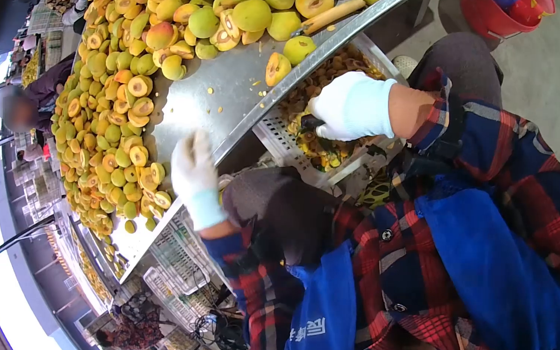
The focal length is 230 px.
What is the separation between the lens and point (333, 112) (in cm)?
26.9

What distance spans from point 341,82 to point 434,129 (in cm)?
13.1

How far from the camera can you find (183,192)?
327mm

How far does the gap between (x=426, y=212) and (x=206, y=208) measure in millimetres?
281

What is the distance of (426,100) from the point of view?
197mm

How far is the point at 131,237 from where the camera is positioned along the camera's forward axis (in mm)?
906

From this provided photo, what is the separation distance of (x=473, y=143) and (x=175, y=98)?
601 millimetres

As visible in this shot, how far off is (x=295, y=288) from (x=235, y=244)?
11.7 centimetres

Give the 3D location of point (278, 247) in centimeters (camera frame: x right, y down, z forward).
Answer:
(-0.3, 12.3, 38.0)

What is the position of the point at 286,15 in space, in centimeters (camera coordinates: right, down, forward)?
(0.7, -26.9, 31.8)

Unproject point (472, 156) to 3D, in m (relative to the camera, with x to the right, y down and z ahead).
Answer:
(0.208, -0.022, 0.183)

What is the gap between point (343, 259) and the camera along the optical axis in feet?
0.791

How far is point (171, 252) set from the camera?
1143 mm

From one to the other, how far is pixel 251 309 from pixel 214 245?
0.116m

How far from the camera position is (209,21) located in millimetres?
341

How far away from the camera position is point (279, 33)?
1.121 feet

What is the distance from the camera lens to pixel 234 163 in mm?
983

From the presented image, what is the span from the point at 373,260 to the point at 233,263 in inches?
8.45
